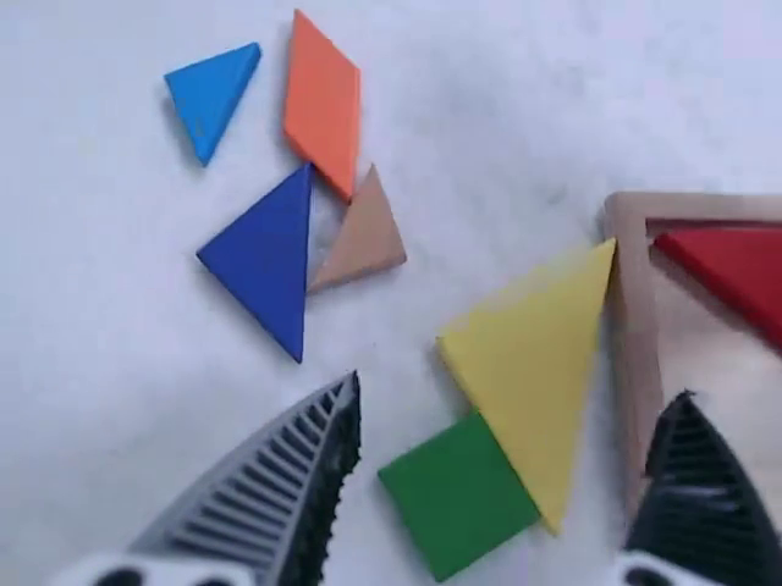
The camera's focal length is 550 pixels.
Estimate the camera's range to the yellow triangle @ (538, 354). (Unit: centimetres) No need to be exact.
The camera sees the yellow triangle @ (538, 354) at a depth of 18 centimetres.
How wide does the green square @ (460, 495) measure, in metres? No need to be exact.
The true width of the green square @ (460, 495) is 0.04 metres.
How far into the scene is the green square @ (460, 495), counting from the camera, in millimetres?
Looking through the camera, the green square @ (460, 495) is about 164 millimetres away.
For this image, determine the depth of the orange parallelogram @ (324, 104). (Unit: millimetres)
The orange parallelogram @ (324, 104) appears at a camera distance of 185 millimetres.
